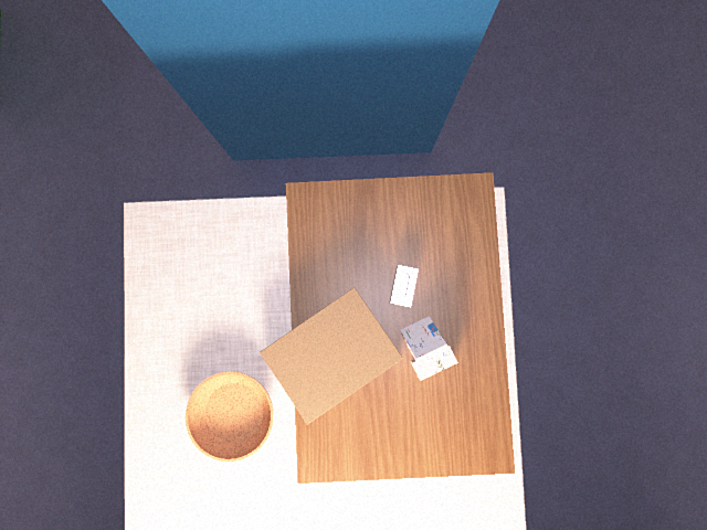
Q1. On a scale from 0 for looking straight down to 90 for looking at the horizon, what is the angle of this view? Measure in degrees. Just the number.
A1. 5

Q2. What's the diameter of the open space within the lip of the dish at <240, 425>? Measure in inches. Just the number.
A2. 5.4

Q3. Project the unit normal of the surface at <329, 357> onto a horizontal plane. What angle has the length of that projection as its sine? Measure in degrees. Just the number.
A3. 0

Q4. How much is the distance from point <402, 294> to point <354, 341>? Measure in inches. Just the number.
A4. 4.9

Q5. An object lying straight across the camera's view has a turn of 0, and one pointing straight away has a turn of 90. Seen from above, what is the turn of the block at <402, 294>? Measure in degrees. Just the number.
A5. 78

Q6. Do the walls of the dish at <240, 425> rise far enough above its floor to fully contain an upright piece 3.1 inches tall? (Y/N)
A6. N

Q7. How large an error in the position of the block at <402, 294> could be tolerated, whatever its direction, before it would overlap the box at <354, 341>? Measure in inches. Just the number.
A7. 1.4

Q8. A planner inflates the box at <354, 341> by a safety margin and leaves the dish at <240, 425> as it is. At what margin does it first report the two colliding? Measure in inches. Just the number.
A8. 1.1

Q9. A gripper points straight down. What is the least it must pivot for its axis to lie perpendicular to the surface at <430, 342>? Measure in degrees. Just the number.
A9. 47

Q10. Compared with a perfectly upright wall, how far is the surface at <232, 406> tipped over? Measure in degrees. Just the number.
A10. 90

